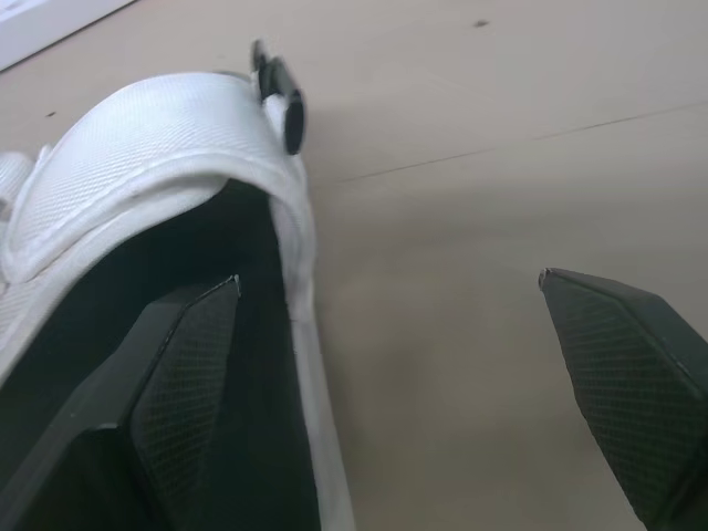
Point 656,384 is at a depth of 6.3 centimetres.
Point 62,206 lies at roughly 9.7 centimetres from the camera.
Taking depth into account, point 282,232 and point 62,206 are 5.0 centimetres apart.
The picture puts point 193,330 at a depth of 7.4 centimetres.
From the lens, point 392,284 is about 14.7 centimetres away.
Point 282,232 sits 10.5 centimetres from the camera.
The distance between the lens and point 342,413 is 12.2 centimetres.
Point 157,334 appears at a camera distance of 6.7 centimetres.
